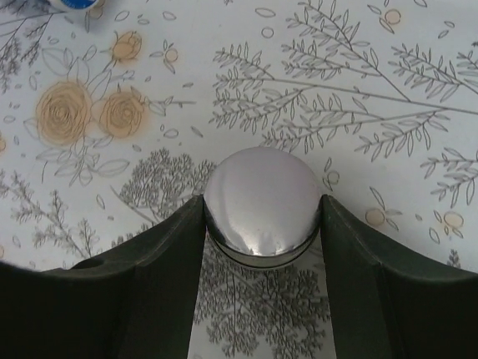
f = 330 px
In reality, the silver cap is 4.6 cm wide.
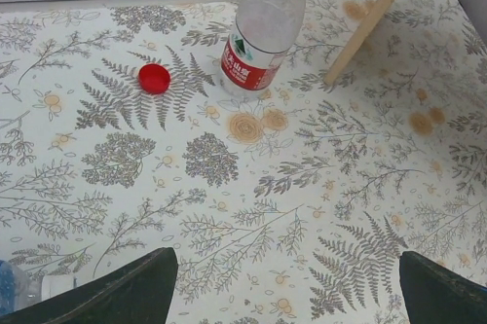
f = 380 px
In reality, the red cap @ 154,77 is 3.2 cm wide.
